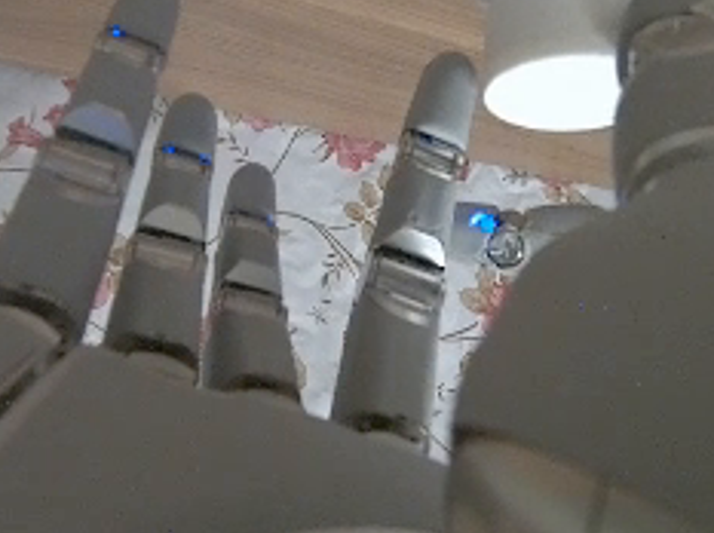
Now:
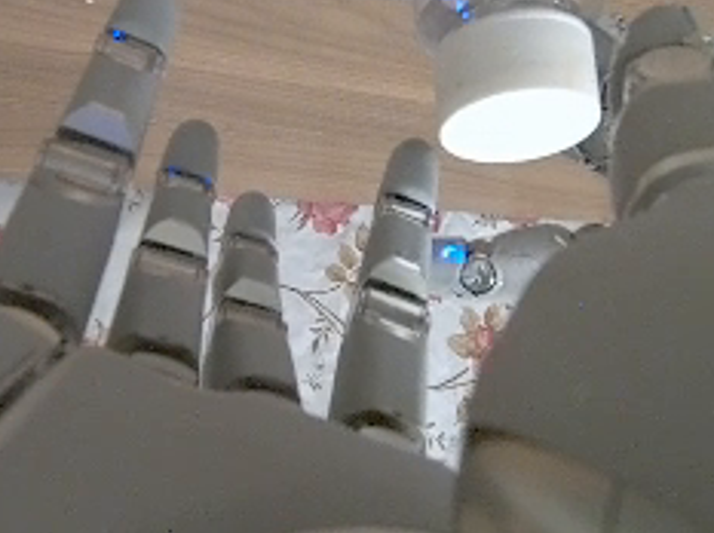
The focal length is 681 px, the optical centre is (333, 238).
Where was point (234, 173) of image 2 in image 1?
[257, 95]
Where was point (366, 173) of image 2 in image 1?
[394, 111]
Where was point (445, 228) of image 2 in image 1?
[474, 182]
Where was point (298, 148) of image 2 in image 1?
[329, 77]
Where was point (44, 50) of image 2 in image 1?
out of view
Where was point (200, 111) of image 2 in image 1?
[230, 26]
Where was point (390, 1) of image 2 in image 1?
out of view
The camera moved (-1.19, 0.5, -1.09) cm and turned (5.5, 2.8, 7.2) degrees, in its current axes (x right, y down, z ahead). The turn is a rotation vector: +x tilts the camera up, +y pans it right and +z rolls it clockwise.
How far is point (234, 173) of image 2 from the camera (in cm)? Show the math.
Match in image 1: (257, 95)
Lens distortion: small, but non-square pixels can throw off triangulation
Estimated depth ≈ 54.7 cm
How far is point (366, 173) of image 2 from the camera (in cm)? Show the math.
Match in image 1: (394, 111)
Lens distortion: small, but non-square pixels can throw off triangulation
Estimated depth ≈ 56.7 cm
